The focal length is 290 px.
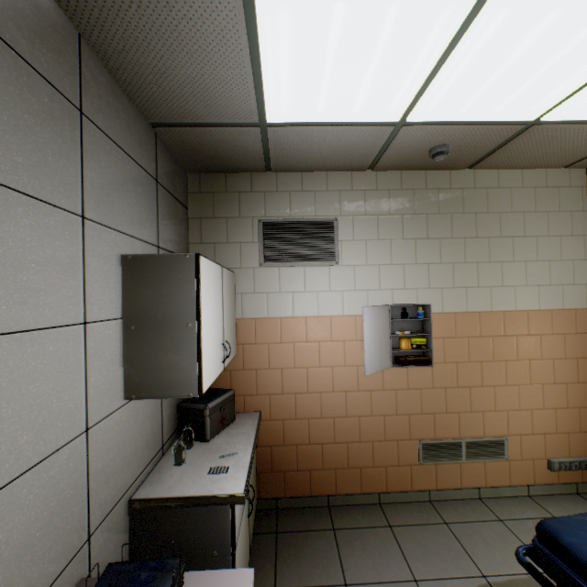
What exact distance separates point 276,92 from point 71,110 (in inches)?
42.8

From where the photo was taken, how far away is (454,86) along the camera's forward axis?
178 cm

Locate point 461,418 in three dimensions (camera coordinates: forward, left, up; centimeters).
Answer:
(294, -169, -125)

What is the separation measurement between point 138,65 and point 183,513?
95.7 inches

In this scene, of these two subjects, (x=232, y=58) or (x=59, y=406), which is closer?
(x=59, y=406)

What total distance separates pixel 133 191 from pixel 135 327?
0.85 metres

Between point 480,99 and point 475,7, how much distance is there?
721mm

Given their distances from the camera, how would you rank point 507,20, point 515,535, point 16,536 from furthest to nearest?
point 515,535 → point 507,20 → point 16,536

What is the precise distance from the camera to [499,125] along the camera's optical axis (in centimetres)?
220

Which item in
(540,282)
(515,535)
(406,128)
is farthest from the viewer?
(540,282)

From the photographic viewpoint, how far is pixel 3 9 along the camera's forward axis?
3.22 ft

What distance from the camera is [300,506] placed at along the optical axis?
285cm

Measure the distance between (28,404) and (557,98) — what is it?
3.25m

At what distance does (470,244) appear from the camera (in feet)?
9.75

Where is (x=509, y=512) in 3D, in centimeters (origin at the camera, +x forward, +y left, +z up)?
(272, -200, -203)

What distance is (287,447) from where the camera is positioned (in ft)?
9.43

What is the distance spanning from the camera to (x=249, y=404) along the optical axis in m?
2.87

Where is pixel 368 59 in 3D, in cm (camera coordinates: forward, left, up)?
(155, -40, 124)

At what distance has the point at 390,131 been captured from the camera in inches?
88.4

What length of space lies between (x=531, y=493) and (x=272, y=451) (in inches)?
103

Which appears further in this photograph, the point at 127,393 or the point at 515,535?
the point at 515,535

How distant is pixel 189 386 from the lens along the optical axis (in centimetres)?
163

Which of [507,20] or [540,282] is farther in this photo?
[540,282]
